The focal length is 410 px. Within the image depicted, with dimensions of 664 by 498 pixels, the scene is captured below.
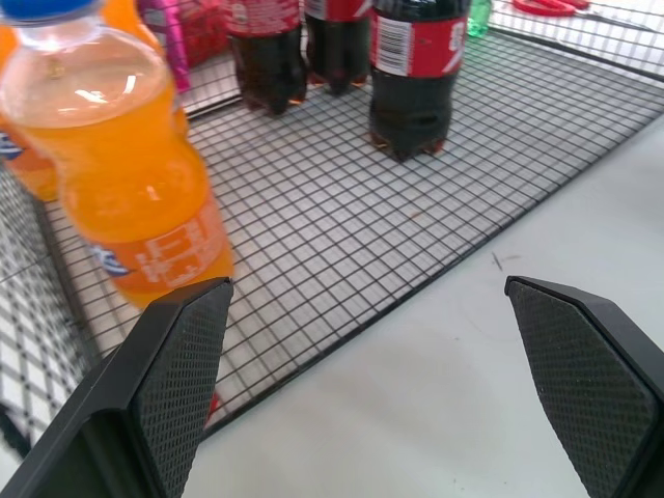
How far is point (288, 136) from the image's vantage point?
0.342 m

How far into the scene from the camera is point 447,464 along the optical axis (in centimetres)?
16.6

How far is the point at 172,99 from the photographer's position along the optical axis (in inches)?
6.49

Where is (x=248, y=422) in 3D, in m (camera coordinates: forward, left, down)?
(0.183, 0.037, 0.077)

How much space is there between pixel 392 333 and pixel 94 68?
0.555 feet

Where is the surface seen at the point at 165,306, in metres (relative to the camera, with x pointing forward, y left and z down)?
(0.079, 0.032, 0.011)

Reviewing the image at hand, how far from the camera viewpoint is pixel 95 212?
0.546 feet

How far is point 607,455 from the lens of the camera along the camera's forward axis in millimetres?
67

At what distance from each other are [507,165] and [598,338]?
0.258 meters

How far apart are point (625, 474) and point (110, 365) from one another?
0.082 metres

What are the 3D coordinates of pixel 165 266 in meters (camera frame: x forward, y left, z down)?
(0.190, 0.077, 0.007)

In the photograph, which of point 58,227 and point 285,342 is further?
point 58,227

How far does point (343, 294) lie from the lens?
0.753 feet

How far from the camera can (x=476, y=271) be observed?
0.234m

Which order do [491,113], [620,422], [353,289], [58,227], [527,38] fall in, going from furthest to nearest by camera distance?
[527,38]
[491,113]
[58,227]
[353,289]
[620,422]

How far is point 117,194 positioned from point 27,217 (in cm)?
15.9

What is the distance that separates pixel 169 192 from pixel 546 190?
0.791 feet

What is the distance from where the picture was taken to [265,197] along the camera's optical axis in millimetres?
290

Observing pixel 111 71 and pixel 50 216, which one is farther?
pixel 50 216

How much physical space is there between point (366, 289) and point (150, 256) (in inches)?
4.44

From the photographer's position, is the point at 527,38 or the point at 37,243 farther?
the point at 527,38

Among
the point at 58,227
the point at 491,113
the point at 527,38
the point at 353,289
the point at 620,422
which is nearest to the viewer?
the point at 620,422

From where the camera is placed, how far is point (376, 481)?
0.163 meters
